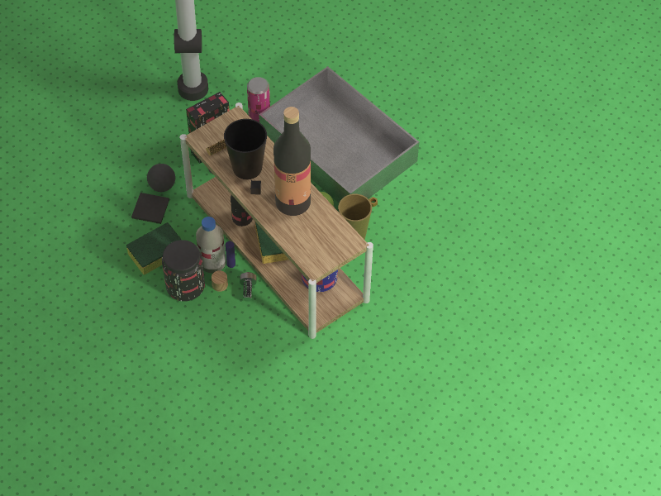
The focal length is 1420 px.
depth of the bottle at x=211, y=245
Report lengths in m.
roughly 3.12 metres
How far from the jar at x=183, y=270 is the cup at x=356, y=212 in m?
roughly 0.44 metres
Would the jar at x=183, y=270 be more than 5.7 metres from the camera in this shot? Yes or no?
no
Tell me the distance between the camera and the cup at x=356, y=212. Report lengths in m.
roughly 3.24 metres
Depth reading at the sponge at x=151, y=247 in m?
roughly 3.21 metres
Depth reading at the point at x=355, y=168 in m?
roughly 3.38 metres
